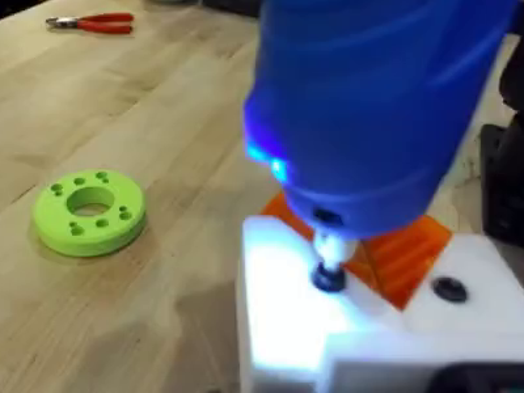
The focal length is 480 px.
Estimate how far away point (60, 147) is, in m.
0.479
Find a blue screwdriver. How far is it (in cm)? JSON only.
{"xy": [380, 66], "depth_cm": 9.7}
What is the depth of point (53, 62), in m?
0.636
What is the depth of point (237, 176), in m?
0.462
